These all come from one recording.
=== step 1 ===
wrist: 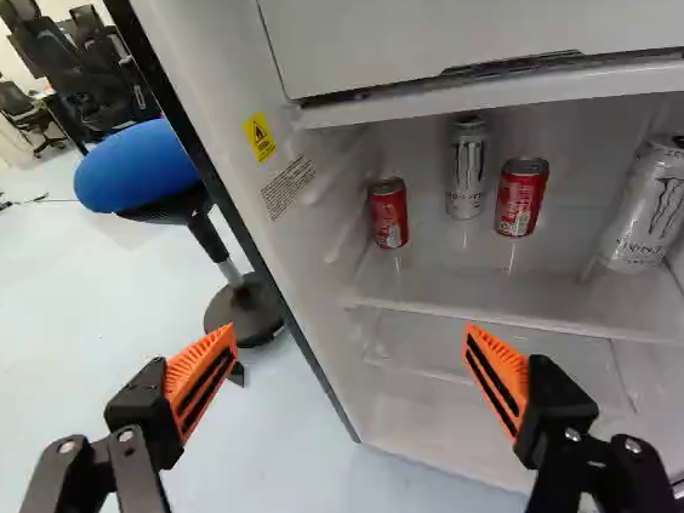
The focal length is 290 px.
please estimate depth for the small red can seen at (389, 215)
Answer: 431 mm
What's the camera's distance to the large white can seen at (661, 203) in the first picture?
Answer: 281 mm
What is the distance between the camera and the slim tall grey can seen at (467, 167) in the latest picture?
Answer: 433 mm
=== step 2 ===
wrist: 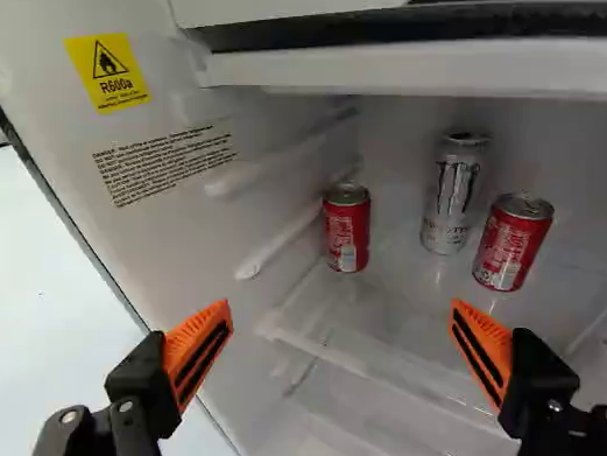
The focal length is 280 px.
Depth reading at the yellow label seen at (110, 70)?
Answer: 154 mm
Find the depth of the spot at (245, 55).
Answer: 165 mm
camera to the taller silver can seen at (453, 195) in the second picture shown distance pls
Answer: 314 mm
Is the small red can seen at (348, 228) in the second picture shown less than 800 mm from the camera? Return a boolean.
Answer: true
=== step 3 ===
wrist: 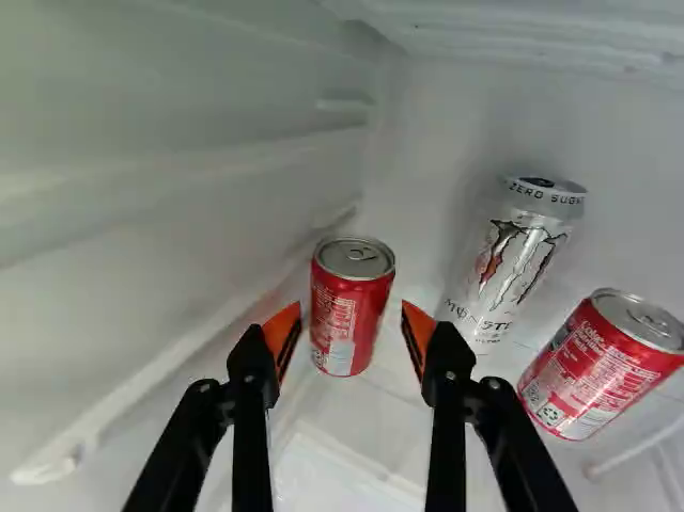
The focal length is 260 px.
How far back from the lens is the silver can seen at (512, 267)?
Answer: 180 mm
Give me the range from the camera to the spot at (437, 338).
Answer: 137 mm
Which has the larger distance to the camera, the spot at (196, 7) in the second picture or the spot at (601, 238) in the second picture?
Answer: the spot at (601, 238) in the second picture
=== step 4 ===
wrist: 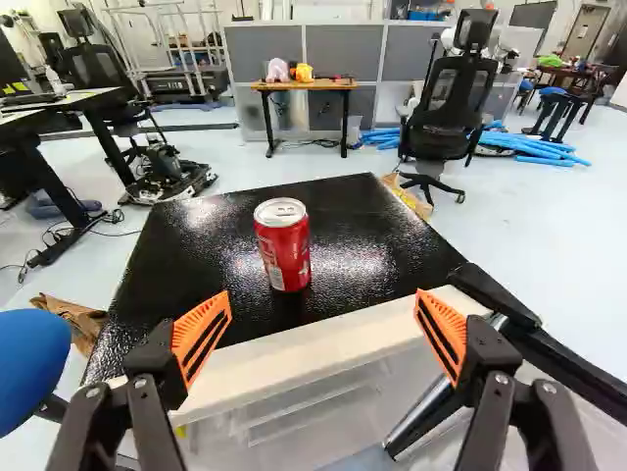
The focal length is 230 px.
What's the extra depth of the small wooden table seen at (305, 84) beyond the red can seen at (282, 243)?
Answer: 1974 mm
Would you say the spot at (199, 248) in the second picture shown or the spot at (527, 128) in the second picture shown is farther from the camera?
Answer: the spot at (527, 128) in the second picture shown
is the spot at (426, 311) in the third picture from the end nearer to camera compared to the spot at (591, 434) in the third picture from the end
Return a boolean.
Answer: false
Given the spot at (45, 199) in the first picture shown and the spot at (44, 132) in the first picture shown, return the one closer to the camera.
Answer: the spot at (45, 199) in the first picture shown
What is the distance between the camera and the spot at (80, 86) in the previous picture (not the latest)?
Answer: 64 mm
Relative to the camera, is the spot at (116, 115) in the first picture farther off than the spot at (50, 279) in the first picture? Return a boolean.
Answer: true
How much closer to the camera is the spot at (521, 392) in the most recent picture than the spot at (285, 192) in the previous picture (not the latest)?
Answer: 53 mm
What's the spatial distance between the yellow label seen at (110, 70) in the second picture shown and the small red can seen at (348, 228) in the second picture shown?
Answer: 234 mm
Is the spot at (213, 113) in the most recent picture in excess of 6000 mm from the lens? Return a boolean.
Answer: false
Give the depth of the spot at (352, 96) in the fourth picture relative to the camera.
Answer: 2648 mm
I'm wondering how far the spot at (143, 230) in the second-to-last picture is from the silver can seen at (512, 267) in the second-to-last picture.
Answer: 207 mm
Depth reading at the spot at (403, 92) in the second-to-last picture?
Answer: 221 mm
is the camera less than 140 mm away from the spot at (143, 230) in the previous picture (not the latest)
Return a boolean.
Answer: true
